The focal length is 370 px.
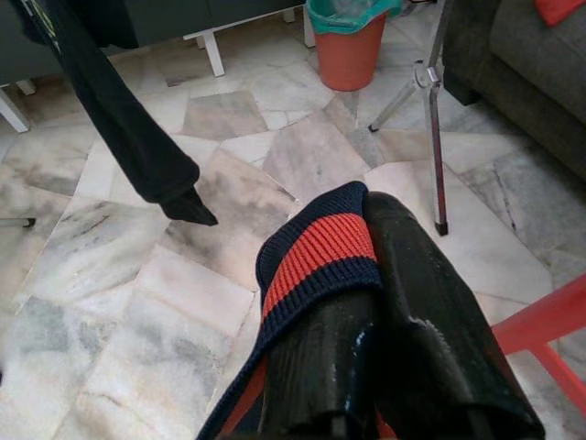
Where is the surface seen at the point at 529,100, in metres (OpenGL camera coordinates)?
(0.584, 0.287, -0.912)

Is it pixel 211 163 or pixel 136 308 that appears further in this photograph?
pixel 211 163

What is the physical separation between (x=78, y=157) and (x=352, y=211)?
135.2 cm

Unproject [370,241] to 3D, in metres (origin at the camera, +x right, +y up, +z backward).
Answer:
(0.014, -0.005, -0.069)

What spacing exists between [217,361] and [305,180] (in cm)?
53.5

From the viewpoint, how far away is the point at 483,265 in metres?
0.87

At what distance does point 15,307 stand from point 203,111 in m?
0.80

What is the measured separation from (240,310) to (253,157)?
490 mm

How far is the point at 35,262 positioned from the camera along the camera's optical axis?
0.98m

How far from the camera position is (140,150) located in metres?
0.57

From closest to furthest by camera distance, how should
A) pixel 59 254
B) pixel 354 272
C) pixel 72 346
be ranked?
pixel 354 272, pixel 72 346, pixel 59 254

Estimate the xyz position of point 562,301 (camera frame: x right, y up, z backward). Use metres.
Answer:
(0.409, -0.128, -0.561)

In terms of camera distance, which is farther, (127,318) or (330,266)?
(127,318)

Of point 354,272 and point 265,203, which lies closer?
point 354,272

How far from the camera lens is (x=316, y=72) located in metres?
1.37

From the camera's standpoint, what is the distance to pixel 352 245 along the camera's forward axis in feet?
0.21

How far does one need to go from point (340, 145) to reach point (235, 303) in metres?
0.57

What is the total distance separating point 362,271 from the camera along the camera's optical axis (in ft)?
0.20

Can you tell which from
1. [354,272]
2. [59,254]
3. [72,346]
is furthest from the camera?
[59,254]

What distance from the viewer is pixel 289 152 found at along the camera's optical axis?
1141 mm

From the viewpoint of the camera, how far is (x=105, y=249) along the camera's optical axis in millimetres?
987

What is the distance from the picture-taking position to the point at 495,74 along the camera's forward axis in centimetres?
98.7

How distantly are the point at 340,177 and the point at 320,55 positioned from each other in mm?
471
